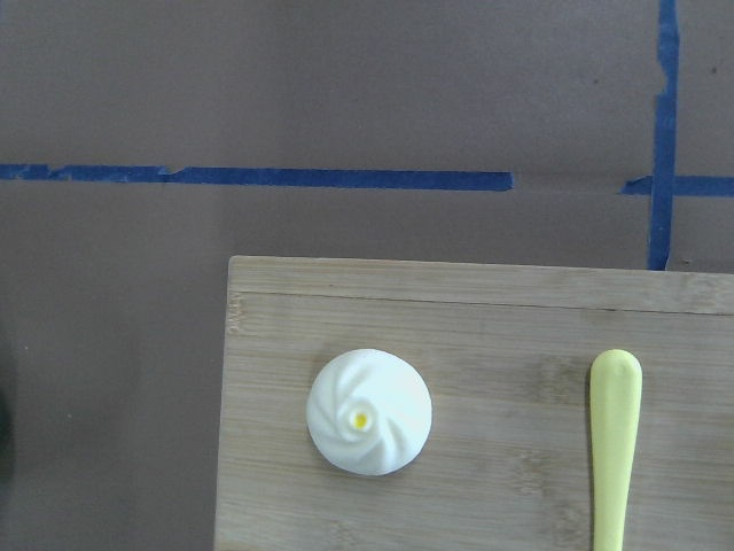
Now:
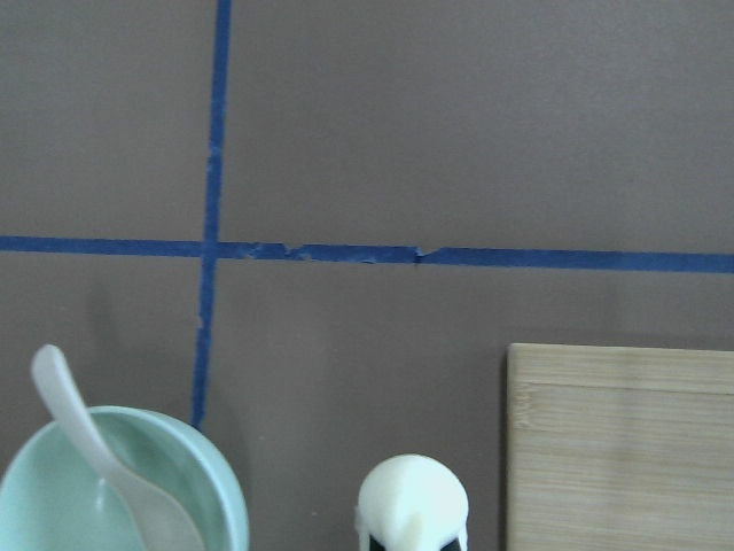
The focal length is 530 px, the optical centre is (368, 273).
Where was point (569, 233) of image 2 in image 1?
[297, 153]
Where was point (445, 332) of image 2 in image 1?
[186, 247]
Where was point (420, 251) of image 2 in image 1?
[167, 171]
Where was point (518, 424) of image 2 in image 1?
[230, 329]
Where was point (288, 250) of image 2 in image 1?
[50, 171]
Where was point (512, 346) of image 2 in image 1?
[231, 258]
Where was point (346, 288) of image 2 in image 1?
[101, 207]
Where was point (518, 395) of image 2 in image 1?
[232, 303]
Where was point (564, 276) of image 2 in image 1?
[291, 193]
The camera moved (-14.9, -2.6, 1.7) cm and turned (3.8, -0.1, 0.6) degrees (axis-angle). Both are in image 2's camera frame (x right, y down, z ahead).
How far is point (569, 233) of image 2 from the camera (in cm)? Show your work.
Same point in image 1: (297, 153)
Lens distortion: small
With the camera's turn undone = (297, 153) rotated by (-3.8, 0.1, -0.6) degrees = (298, 190)
Shift in x = 298 - 569 = -271 px
Pixels from centre = 298 - 368 = -70 px
Depth = (focal length * move right - pixels from centre * move ahead) / shift = (530 * (-14.9) - (-70) * 1.7) / (-271) = (-7897 - (-119)) / (-271) = -7778 / (-271) = 28.7 cm
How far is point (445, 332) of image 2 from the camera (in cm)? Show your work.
Same point in image 1: (186, 247)
Lens distortion: small
With the camera's turn undone = (186, 247) rotated by (-3.8, 0.1, -0.6) degrees = (187, 284)
Shift in x = 187 - 445 = -258 px
Pixels from centre = 187 - 368 = -181 px
Depth = (focal length * move right - pixels from centre * move ahead) / shift = (530 * (-14.9) - (-181) * 1.7) / (-258) = (-7897 - (-307.7)) / (-258) = -7589.3 / (-258) = 29.4 cm
